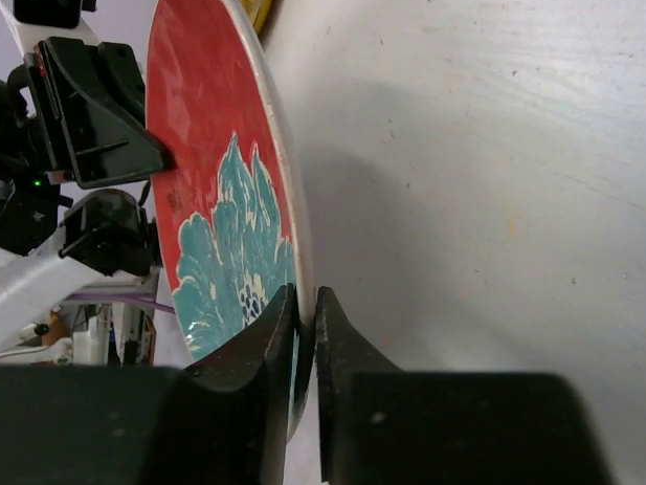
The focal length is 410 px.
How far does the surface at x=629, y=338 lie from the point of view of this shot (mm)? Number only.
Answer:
127
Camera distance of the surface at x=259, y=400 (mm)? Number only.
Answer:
67
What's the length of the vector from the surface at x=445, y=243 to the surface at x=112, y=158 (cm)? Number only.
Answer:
22.4
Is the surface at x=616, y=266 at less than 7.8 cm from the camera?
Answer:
Nope.
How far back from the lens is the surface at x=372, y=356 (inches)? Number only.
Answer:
3.3
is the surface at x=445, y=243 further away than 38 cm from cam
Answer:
Nope.
